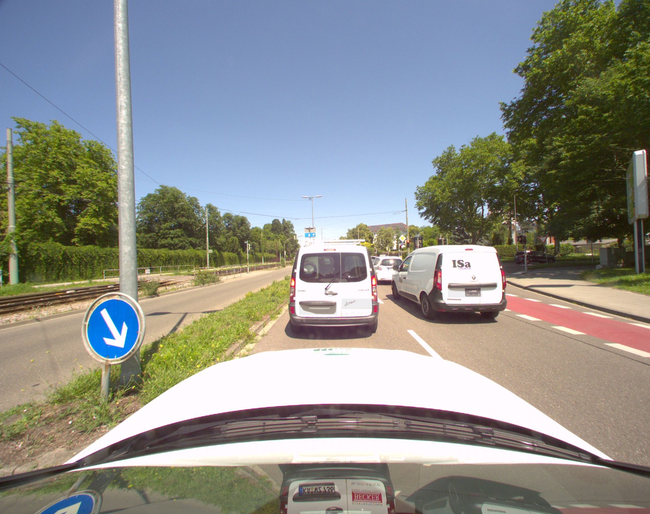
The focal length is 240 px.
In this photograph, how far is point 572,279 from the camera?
40.0 ft

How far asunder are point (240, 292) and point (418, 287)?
8284 mm

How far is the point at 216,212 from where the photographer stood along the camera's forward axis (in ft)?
143

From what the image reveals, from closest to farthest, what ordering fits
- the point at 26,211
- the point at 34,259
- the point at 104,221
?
the point at 34,259
the point at 26,211
the point at 104,221

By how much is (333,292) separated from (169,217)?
45.9 meters

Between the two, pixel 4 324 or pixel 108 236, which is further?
pixel 108 236

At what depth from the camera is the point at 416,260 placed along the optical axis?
22.0 ft

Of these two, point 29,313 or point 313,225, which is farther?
point 313,225

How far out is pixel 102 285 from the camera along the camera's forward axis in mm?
17414

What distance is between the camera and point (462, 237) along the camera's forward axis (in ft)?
185

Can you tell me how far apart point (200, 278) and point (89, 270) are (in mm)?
15311

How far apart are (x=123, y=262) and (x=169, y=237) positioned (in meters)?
16.8

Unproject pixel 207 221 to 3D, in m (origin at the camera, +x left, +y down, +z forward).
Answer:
(21.44, -5.85, 42.71)

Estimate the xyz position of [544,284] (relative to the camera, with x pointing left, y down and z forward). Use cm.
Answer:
(-975, 129, 1102)

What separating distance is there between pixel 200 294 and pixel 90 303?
13.3ft

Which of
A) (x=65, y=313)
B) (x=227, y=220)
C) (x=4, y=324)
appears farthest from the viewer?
(x=227, y=220)

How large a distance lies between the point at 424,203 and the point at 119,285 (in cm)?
3972

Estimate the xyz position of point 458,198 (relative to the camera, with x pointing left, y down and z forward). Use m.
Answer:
(-18.95, -8.29, 35.83)

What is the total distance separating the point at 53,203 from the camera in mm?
22862

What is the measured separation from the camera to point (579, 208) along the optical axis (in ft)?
51.0

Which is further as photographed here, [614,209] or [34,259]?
[34,259]

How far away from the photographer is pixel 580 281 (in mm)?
11215

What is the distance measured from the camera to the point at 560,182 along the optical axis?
1636 cm
